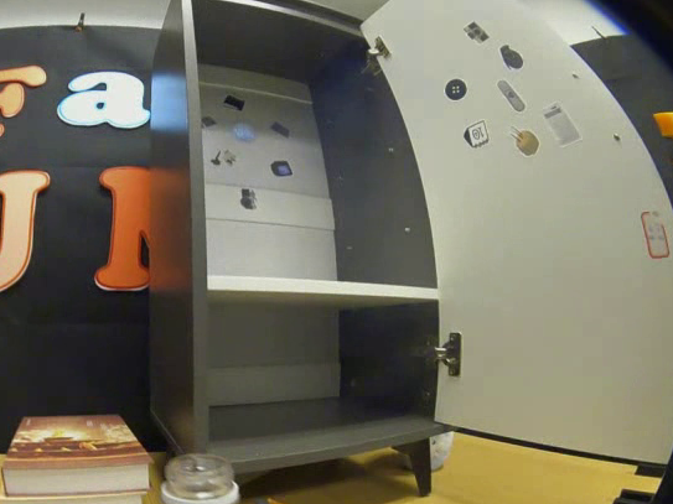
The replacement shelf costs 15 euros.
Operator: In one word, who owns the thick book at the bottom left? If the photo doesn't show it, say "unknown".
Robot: Unknown
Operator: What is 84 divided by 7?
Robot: 12
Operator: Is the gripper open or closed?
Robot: Can't tell; its jaws aren't clearly visible
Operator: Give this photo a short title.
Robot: Dark Cabinet Beside Colourful Letters
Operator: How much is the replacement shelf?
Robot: 15 euros
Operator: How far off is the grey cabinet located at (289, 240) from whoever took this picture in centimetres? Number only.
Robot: 73.0
